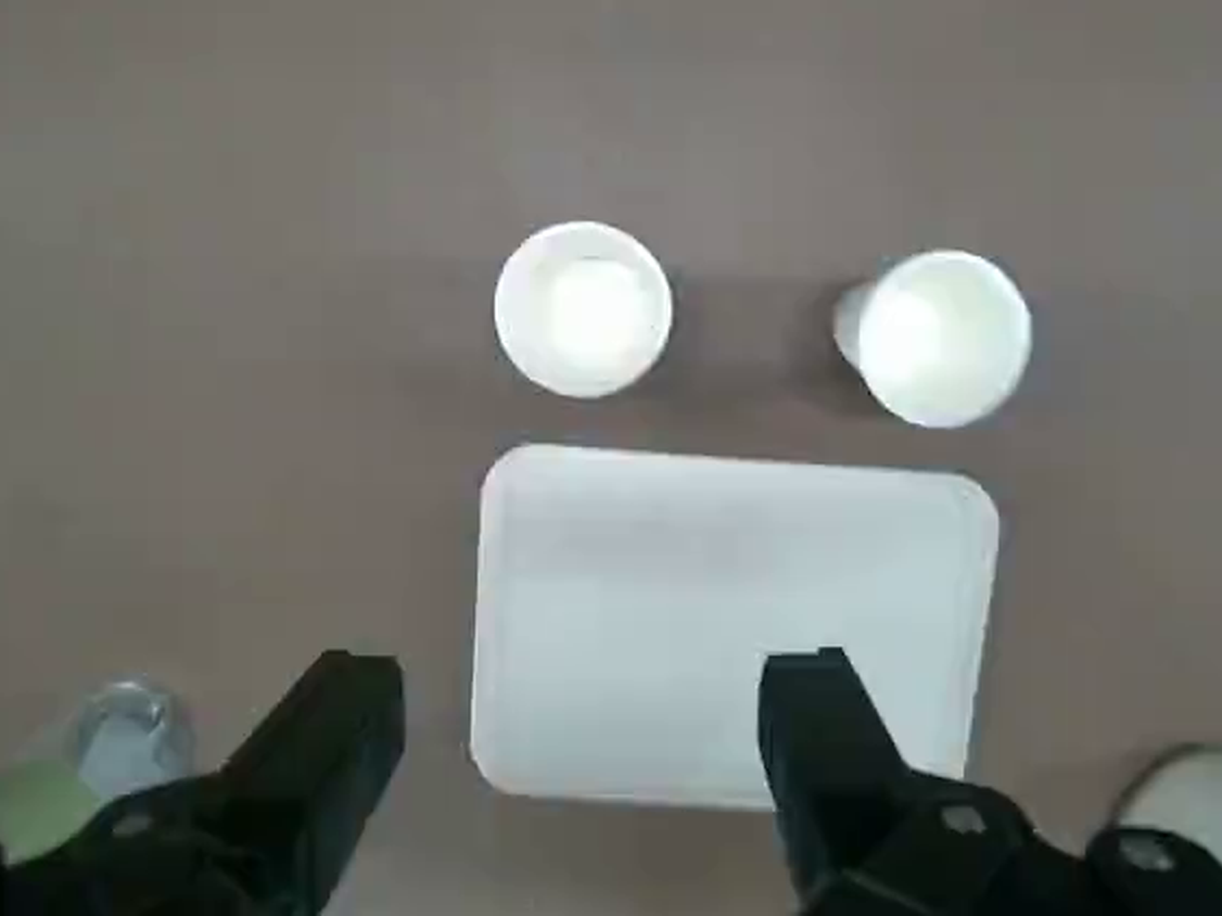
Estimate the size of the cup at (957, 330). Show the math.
Actual size ≈ 7.9 cm
Edge pixels: (864, 381), (1020, 297)
Apparent size = √((1020 − 864)² + (381 − 297)²) = 177 px
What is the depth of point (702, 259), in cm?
48.2
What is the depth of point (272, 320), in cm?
48.4
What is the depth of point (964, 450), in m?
0.497
